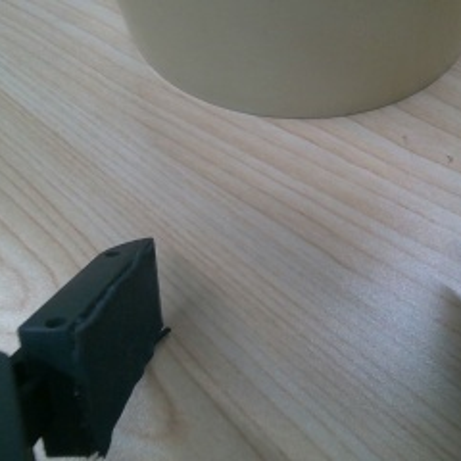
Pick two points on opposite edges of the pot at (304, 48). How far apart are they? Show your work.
True size ≈ 10.7 cm
Opposite edges: (146, 59), (458, 59)
Size in pixels = 458 - 146 = 312 px
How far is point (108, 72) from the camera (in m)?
0.146
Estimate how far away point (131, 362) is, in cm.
7.2
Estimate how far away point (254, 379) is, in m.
0.096
